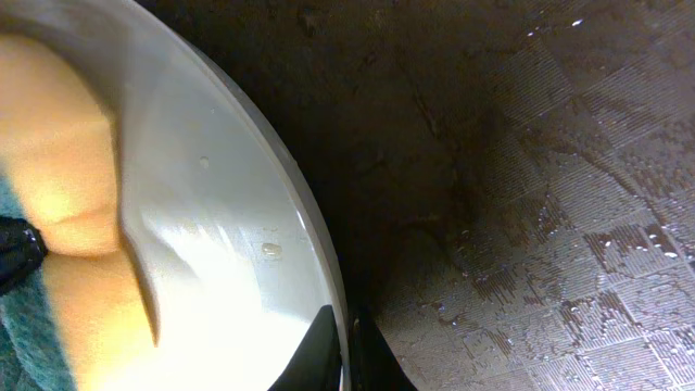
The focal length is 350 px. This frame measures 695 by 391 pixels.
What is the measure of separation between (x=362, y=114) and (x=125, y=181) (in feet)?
0.266

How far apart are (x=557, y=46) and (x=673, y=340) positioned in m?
0.064

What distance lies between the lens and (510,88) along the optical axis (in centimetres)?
7.1

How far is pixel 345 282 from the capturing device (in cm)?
9.6

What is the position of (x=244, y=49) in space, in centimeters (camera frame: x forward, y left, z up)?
(8.9, 2.5, 3.7)

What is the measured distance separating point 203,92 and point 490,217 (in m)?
0.079

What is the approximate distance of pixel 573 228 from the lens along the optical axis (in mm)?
73

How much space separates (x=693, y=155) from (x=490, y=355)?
0.060m

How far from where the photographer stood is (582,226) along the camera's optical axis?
0.072m

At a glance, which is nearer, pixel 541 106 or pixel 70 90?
pixel 541 106

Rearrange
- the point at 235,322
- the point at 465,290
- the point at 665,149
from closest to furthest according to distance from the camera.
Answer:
the point at 665,149
the point at 465,290
the point at 235,322

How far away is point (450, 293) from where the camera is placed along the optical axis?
3.42 inches

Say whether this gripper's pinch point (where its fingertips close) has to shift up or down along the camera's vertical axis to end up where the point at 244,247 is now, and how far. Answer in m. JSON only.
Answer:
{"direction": "up", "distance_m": 0.019}

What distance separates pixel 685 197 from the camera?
65 millimetres

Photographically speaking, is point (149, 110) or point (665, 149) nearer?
point (665, 149)

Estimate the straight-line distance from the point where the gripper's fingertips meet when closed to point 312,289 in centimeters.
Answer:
1.3

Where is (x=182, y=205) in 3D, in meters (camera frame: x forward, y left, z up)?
(0.107, 0.049, -0.004)

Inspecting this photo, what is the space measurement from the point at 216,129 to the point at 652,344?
113 millimetres

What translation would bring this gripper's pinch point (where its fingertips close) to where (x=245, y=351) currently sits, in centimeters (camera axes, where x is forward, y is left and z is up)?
(1.9, 3.2, -1.6)

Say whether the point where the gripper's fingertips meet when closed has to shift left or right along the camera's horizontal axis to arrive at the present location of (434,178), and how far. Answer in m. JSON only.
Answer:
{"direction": "right", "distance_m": 0.021}

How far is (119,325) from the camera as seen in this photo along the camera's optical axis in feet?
0.414

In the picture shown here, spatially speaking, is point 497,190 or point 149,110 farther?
point 149,110

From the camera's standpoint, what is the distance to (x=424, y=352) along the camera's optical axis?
0.095 meters

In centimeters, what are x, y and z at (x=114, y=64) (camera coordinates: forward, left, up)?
(10.0, 6.6, 3.7)

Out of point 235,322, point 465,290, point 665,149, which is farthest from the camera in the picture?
point 235,322

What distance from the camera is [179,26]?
9.3cm

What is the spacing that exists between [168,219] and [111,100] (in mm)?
39
